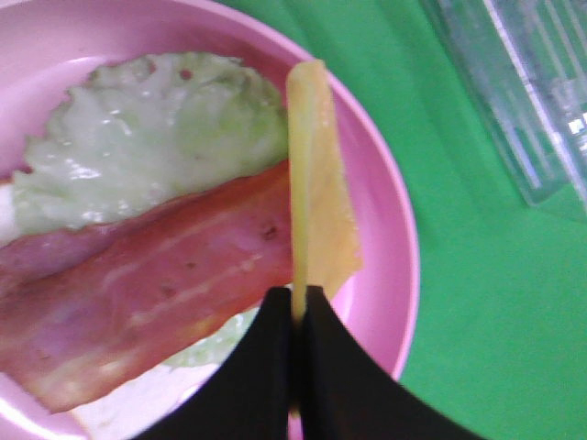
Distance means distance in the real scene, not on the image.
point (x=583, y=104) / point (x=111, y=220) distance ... 24.4 cm.
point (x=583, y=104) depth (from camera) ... 24.6 cm.
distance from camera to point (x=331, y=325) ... 9.5 cm.
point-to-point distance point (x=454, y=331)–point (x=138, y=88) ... 18.8 cm.
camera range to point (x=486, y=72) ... 21.5 cm.
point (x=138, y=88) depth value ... 15.7 cm.
